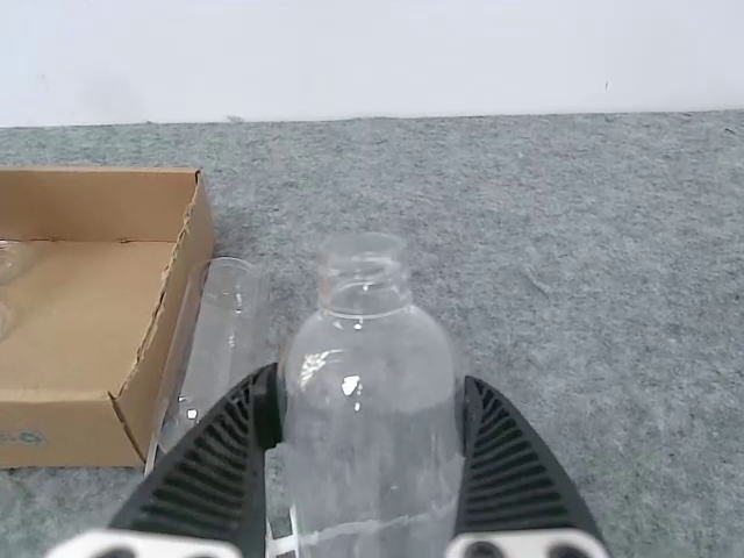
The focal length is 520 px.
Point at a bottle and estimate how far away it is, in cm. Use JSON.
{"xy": [370, 424], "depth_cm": 12.6}
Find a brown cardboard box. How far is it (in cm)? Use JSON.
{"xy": [120, 235], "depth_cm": 32.8}
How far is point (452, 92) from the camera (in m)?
0.48
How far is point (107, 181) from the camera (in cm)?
30.0
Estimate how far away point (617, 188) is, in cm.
41.7
